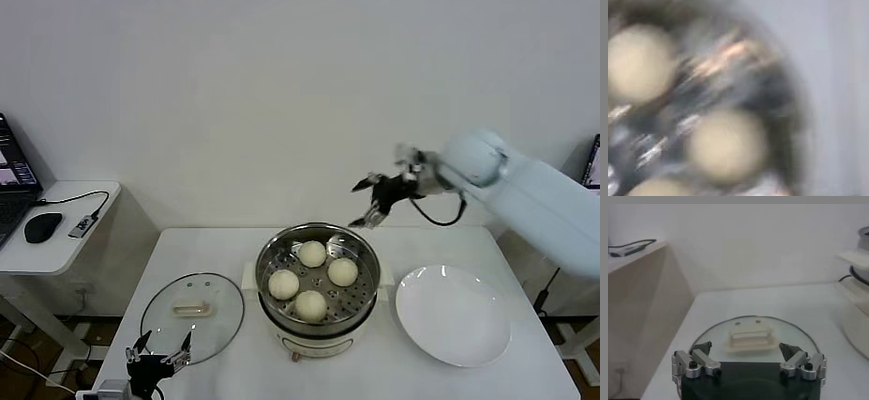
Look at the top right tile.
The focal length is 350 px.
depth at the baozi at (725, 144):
32.2 cm
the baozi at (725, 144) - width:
7.0 cm
